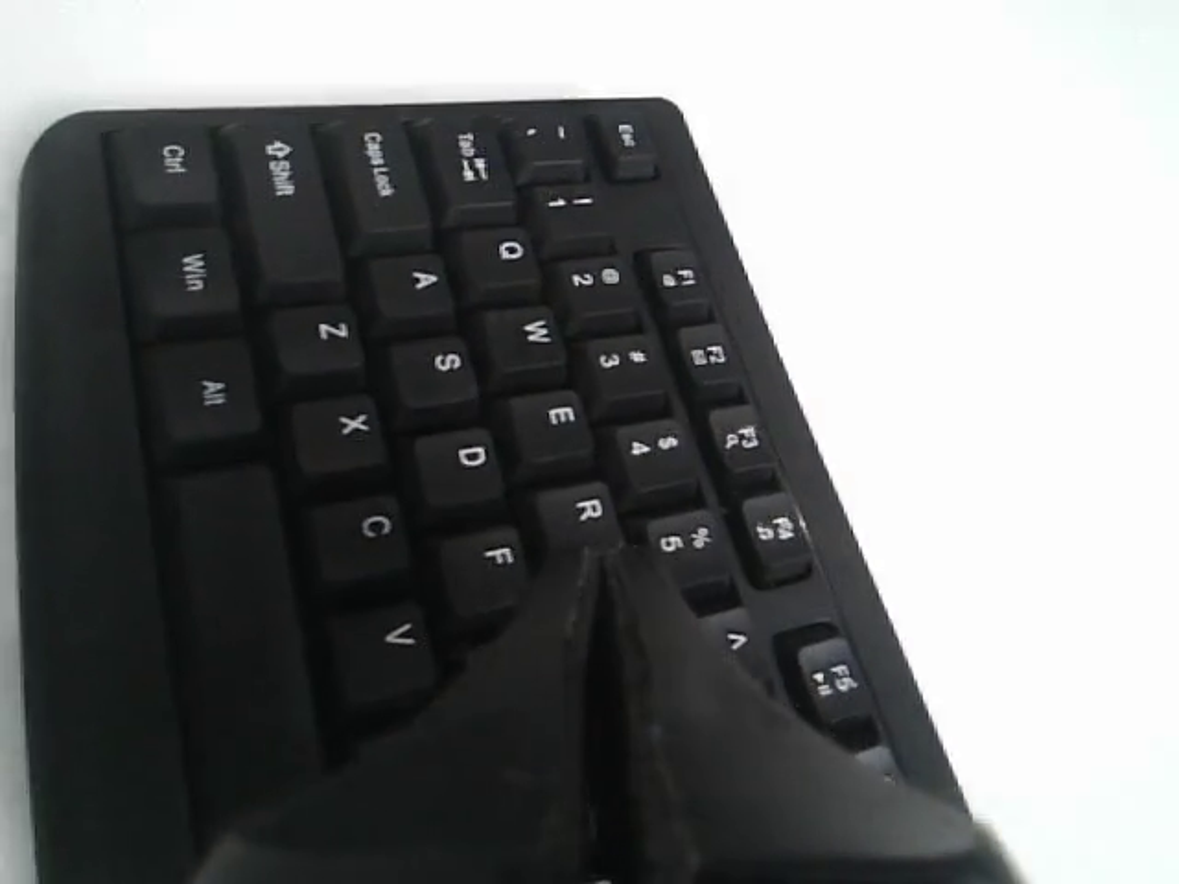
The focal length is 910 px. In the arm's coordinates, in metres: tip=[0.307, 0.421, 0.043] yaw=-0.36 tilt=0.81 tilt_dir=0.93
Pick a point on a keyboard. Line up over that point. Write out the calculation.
Keyboard: at (358, 363)
Where the gripper would land: (503, 700)
Gap right in the image ≈ -0.034 m
Gap up in the image ≈ 0.054 m
Image right, in the arm's axes = (cos(yaw), sin(yaw)) = (cos(-0.36), sin(-0.36)) = (0.936, -0.352)
Image up, in the arm's axes = (-sin(yaw), cos(yaw)) = (0.352, 0.936)
Move = gap right · image right + gap up · image up = -0.034 · (0.936, -0.352) + 0.054 · (0.352, 0.936) = (-0.013, 0.063) m
Goal = tip + move = (0.307, 0.421) + (-0.013, 0.063) = (0.294, 0.484) m
Distance to move = √((-0.013)² + 0.063²) = 0.064 m
Lined up already (within 0.02 m)? 0.064 ≥ 0.02, so no
